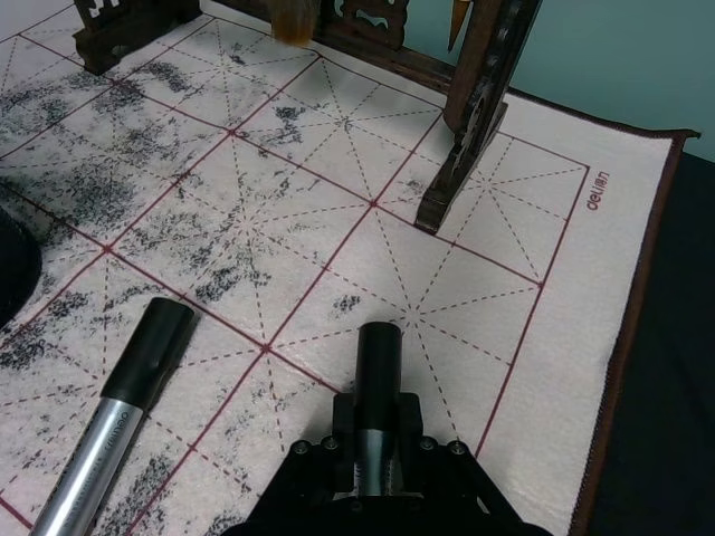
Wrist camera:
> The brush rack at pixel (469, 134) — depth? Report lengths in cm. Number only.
20.9
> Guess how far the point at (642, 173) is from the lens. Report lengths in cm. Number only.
26.3
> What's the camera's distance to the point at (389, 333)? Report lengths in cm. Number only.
17.1
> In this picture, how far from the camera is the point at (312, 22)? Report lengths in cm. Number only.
21.3
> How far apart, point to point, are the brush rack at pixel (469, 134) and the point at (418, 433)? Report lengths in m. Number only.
0.138
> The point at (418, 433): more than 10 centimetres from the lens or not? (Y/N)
Y
